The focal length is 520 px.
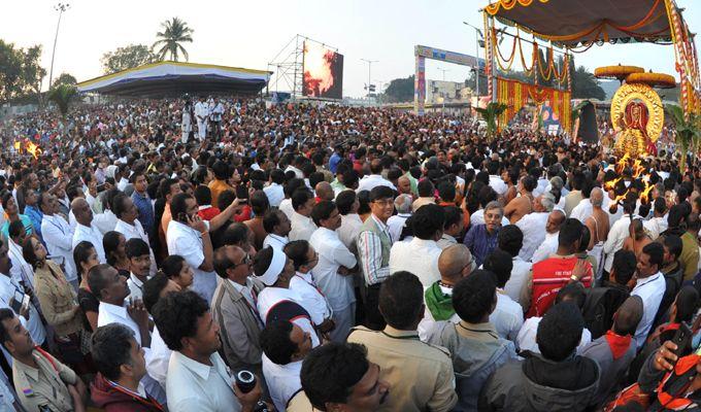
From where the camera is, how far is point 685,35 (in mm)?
14719

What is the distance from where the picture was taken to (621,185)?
732 centimetres

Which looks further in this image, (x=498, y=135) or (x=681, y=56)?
(x=498, y=135)

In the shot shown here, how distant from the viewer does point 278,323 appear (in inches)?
99.3

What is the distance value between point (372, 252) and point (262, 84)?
34640 millimetres

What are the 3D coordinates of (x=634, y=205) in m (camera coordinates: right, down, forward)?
(2.94, -0.01, 5.42)

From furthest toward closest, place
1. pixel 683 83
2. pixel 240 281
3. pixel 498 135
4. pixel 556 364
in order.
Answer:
1. pixel 498 135
2. pixel 683 83
3. pixel 240 281
4. pixel 556 364

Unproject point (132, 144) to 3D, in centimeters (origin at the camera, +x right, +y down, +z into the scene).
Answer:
(-644, -181, 1548)

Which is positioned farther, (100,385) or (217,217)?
(217,217)

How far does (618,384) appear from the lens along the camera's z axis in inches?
119

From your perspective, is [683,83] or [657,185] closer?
[657,185]

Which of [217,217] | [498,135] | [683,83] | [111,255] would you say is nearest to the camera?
[111,255]

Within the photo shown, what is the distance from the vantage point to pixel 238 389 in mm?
2422

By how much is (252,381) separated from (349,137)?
15.6 meters

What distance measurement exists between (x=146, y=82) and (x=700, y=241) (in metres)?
34.2

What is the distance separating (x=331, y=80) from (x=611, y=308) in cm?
4361

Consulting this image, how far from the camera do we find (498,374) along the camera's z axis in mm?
2453

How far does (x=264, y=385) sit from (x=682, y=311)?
8.48 ft

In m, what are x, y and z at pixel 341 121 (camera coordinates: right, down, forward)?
(-0.39, -3.81, 23.45)

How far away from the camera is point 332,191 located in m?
5.39

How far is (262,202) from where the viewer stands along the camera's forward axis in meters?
4.79

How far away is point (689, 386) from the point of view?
2211 millimetres

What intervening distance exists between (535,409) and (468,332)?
0.46 metres
